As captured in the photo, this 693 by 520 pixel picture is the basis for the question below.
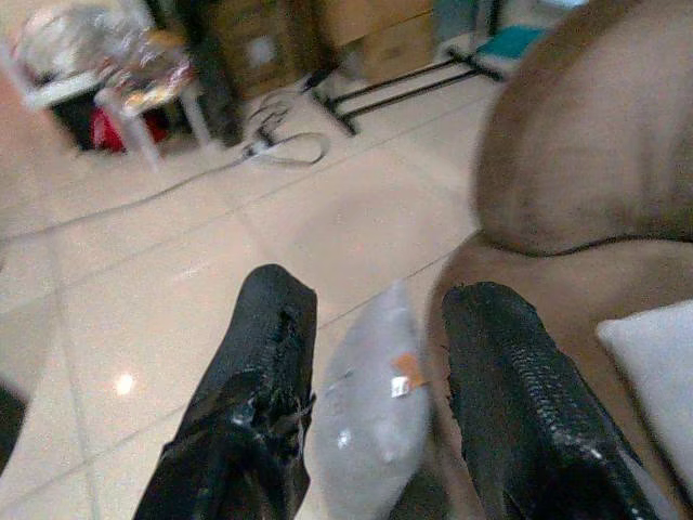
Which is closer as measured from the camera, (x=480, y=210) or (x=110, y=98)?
(x=480, y=210)

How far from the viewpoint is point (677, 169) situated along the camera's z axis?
534mm

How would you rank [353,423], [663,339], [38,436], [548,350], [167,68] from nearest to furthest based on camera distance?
[548,350], [663,339], [353,423], [38,436], [167,68]

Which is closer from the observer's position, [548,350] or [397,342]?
[548,350]

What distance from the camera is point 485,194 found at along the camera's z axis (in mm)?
572

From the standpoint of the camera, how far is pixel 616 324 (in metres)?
0.46

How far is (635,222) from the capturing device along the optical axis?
58.3cm

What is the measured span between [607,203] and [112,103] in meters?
1.50

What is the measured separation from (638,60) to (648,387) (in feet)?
1.15

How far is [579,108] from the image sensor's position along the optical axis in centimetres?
49.6

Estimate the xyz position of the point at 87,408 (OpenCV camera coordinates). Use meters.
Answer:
(-0.578, 0.339, 0.966)

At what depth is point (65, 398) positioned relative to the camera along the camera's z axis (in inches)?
39.16

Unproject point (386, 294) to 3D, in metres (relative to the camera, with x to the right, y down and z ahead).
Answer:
(0.055, 0.055, 0.633)

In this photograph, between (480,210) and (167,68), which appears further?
(167,68)

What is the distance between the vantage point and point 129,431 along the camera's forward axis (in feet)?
3.01

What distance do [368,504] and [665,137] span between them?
0.55 m

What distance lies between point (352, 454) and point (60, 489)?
72.0 cm

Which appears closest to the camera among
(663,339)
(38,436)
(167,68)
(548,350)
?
(548,350)

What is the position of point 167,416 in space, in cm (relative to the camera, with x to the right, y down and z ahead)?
(-38.3, 34.1, 92.6)

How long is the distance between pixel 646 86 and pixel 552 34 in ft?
0.40

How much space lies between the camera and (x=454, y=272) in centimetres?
62.7

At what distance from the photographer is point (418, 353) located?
1.860 ft

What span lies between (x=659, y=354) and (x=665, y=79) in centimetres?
31.0
